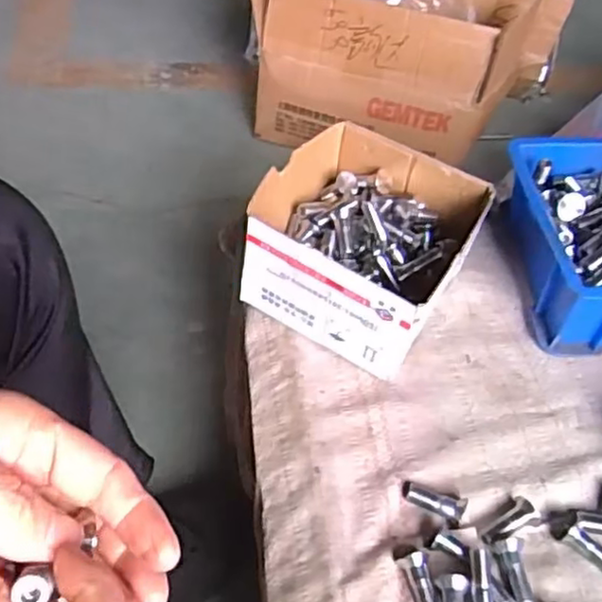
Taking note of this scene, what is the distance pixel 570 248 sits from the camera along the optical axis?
1.617ft

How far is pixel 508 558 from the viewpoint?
396 millimetres

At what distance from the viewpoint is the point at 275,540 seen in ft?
1.342

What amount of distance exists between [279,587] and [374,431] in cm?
11.2

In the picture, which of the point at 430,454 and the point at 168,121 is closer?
the point at 430,454

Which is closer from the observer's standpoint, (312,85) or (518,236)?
(518,236)

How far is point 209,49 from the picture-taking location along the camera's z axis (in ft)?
4.620

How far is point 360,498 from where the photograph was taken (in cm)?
41.9

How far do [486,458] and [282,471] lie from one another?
13.3cm

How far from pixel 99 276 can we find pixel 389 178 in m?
0.507

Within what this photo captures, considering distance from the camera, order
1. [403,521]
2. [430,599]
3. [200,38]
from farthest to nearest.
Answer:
[200,38], [403,521], [430,599]

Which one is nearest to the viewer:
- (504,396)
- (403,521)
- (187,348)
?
(403,521)

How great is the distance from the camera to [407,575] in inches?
15.19

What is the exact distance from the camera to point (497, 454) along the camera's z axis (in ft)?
1.474

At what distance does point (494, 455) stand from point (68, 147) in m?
0.894

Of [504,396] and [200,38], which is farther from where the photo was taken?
[200,38]

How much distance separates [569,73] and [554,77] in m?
0.032

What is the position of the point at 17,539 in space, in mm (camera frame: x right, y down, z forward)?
(-90, 75, 222)

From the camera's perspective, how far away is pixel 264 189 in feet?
1.585

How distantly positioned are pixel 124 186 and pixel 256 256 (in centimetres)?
64.6

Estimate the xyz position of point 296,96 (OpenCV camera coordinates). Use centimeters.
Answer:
(-0.7, -33.0, 108.7)

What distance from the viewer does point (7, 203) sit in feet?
1.385

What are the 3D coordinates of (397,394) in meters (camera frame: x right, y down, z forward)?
(0.066, 0.064, 0.470)
